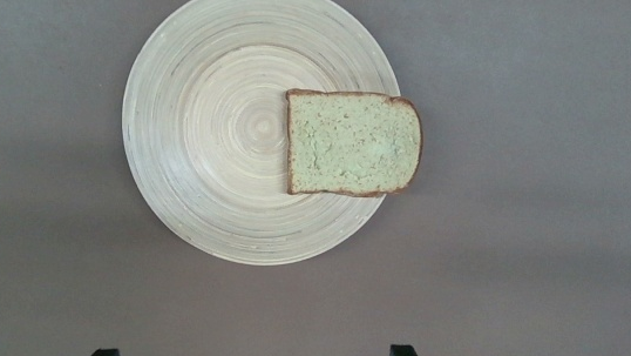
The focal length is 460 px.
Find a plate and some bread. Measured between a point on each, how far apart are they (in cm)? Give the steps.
Plate: pixel (210, 78), depth ~ 50.1 cm
Bread: pixel (354, 142), depth ~ 48.3 cm
Difference across the image ~ 17.2 cm
Depth difference = 50.1 - 48.3 = 1.8 cm
Total distance = sqrt(difference across the image**2 + depth difference**2) = sqrt(17.2**2 + 1.8**2) = 17.3 cm
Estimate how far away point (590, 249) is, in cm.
56.3
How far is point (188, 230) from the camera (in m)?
0.513
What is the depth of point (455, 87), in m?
0.520
